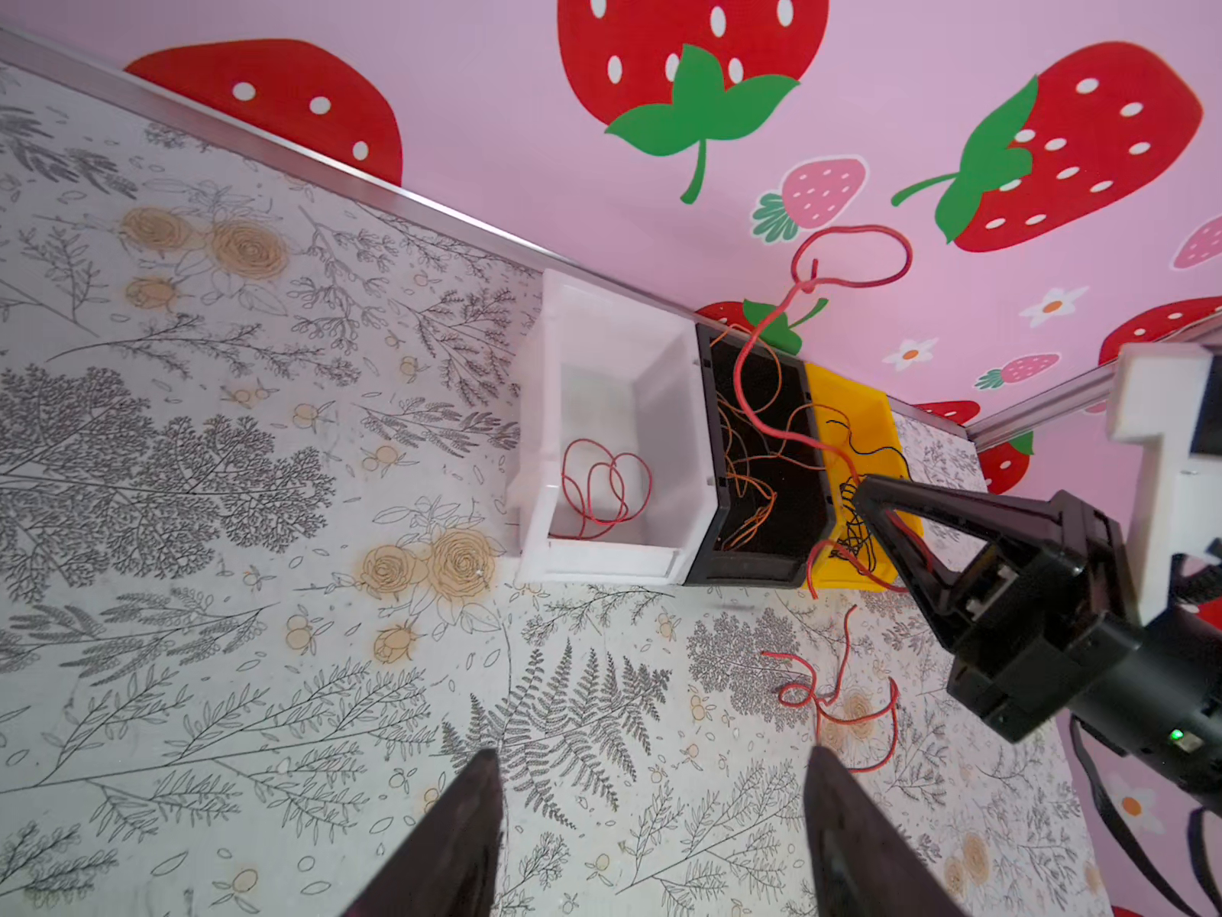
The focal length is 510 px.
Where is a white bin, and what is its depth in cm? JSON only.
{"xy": [609, 380], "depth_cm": 43.1}
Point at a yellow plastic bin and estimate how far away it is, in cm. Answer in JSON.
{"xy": [828, 393], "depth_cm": 48.1}
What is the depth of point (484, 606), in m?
0.320
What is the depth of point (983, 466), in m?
0.831
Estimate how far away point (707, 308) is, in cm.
54.9
